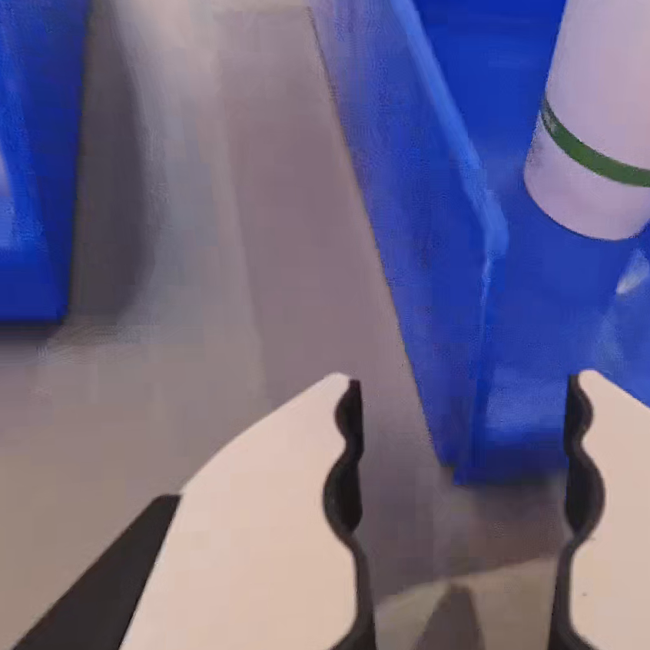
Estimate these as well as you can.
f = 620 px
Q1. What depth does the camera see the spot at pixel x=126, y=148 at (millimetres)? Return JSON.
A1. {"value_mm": 269}

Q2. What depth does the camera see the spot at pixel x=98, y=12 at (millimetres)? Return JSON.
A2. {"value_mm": 323}

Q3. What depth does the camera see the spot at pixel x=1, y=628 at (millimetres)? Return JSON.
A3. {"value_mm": 158}

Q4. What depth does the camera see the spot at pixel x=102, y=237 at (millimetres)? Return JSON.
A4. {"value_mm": 240}

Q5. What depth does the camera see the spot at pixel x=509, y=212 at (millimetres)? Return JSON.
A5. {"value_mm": 265}

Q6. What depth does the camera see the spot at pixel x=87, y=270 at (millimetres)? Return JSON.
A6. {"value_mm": 230}

